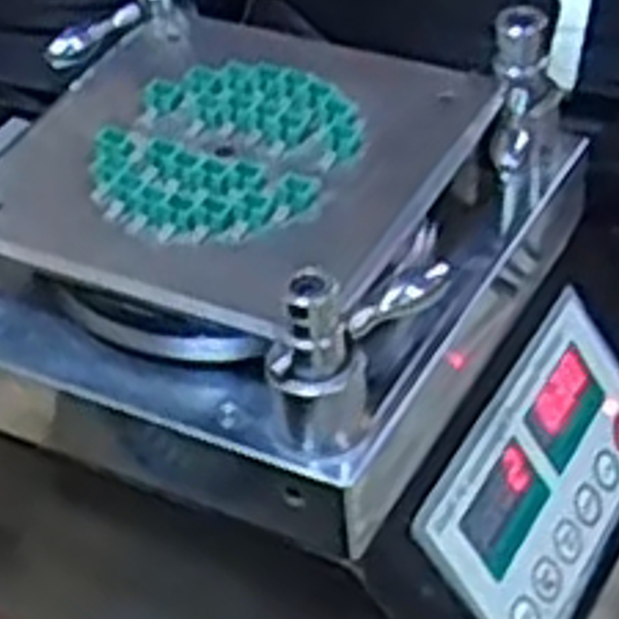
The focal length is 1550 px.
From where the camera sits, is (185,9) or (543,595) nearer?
(543,595)

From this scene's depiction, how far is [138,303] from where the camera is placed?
0.550 meters

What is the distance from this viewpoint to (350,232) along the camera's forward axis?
1.855 feet

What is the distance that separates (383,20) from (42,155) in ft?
0.674

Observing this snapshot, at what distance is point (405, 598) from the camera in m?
0.564

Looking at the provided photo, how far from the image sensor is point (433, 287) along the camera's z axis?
21.33 inches

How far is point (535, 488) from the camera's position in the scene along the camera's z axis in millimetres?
631

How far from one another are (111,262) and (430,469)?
14.4cm

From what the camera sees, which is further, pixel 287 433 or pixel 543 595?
pixel 543 595

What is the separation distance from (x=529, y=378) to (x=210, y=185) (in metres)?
0.160

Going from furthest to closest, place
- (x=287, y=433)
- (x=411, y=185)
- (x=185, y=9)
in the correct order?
1. (x=185, y=9)
2. (x=411, y=185)
3. (x=287, y=433)

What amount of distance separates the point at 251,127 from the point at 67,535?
30.7cm

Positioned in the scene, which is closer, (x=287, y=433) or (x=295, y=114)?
(x=287, y=433)

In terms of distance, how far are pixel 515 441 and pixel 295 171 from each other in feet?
0.473

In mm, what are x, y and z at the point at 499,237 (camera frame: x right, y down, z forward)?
(79, -30, 648)

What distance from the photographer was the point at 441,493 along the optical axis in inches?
23.28

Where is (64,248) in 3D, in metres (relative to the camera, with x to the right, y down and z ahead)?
(-0.090, -0.022, 0.566)

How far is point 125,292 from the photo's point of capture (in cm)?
55.4

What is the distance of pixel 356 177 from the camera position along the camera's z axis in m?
0.585

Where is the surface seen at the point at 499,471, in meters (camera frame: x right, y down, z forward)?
(0.076, 0.065, 0.619)

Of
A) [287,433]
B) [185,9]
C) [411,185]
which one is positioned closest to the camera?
[287,433]

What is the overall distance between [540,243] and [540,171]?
0.030m

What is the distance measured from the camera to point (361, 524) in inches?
21.52
